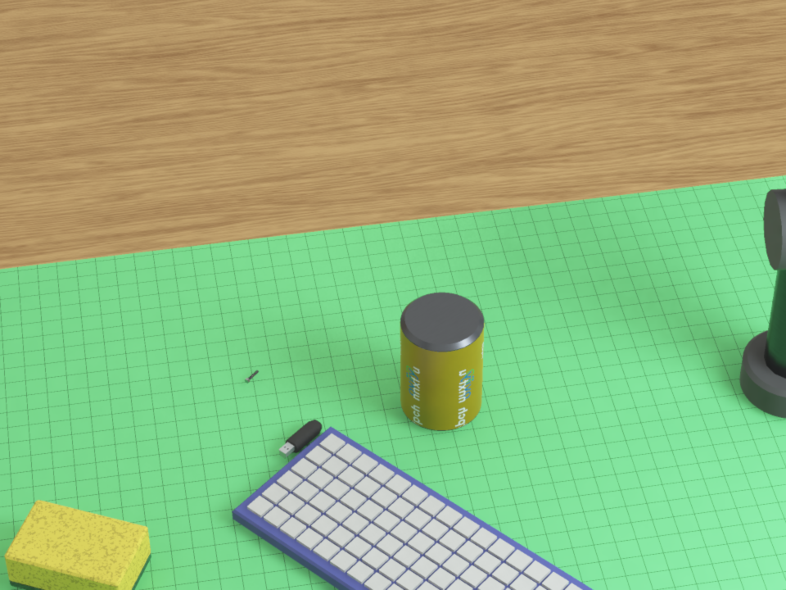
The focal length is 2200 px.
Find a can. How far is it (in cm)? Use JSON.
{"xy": [441, 360], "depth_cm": 192.0}
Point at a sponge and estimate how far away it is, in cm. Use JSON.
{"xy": [76, 551], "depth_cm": 183.9}
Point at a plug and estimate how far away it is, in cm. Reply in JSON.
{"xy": [300, 437], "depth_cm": 196.6}
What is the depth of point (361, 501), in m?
1.906
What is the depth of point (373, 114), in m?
3.806
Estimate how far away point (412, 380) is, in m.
1.953
